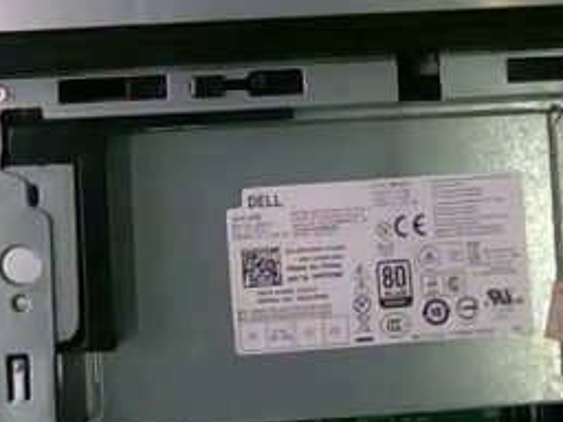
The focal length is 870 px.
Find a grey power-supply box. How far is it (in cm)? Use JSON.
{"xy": [339, 262], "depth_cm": 22.3}
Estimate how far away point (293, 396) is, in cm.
22.2
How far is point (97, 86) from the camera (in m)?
0.214
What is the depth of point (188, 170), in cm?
22.3
